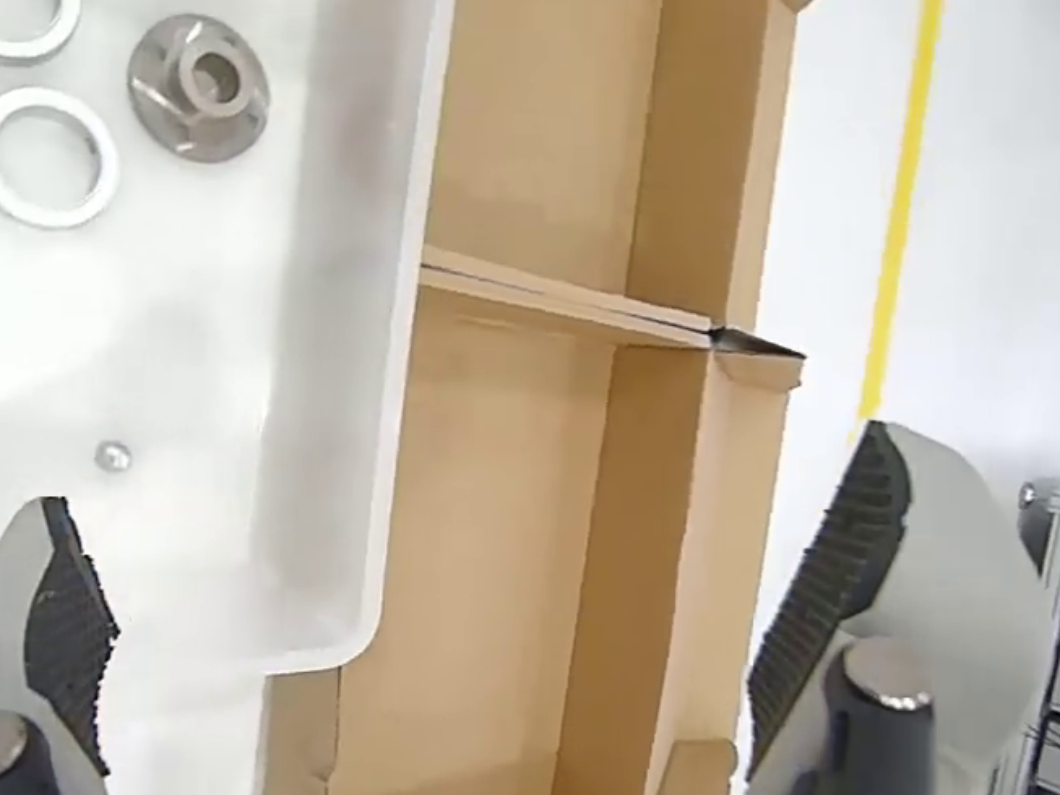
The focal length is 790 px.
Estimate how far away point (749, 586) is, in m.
0.656
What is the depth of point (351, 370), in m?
0.309
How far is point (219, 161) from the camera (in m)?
0.329
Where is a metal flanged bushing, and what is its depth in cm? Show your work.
Pixel: (198, 81)
Edges: (152, 135), (245, 42)
Span in the image = sqrt((245 - 152)**2 + (135 - 42)**2) = 132 px
Physical span ~ 5.2 cm
Distance = focal length * physical span / span in the image = 790 * 5.2 / 132 = 31.1 cm
